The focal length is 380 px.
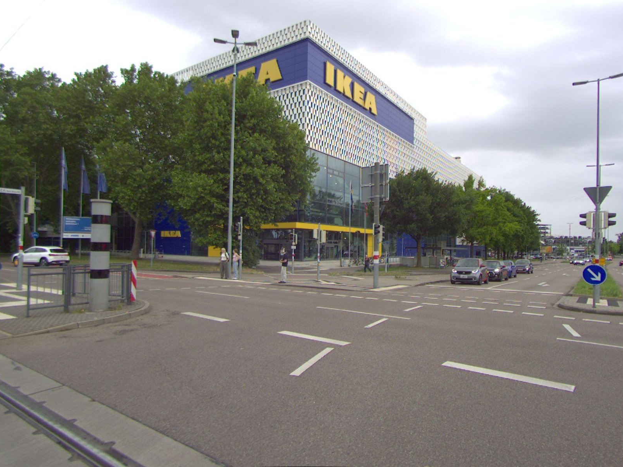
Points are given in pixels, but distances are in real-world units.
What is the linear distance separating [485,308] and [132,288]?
966 centimetres

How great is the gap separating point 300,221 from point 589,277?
41.0 m

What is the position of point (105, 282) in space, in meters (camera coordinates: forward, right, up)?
(8.78, -4.77, -1.09)

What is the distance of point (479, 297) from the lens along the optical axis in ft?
45.7

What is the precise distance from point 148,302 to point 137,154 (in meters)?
32.8

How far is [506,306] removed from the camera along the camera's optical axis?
11.7 metres

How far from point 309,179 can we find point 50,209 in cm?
3628

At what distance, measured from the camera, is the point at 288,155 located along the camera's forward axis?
110 feet

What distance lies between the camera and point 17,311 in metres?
8.39

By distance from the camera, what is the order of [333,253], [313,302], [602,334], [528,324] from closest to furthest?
[602,334]
[528,324]
[313,302]
[333,253]

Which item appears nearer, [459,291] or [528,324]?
[528,324]

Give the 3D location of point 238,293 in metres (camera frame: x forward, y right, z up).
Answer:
(13.28, -2.52, -2.01)

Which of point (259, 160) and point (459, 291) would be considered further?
point (259, 160)

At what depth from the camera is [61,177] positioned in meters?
44.2

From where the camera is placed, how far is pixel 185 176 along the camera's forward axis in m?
31.6

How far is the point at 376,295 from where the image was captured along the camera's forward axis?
1391cm

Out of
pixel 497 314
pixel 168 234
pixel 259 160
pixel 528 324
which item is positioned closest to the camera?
pixel 528 324

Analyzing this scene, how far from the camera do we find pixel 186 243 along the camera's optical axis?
66.5m

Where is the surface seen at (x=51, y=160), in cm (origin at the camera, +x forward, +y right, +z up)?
(4736, -3240, 873)

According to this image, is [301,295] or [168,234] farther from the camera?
[168,234]

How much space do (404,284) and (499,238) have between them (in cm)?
5641

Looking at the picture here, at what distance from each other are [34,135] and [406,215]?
125ft

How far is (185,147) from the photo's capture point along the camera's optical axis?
34.3 metres
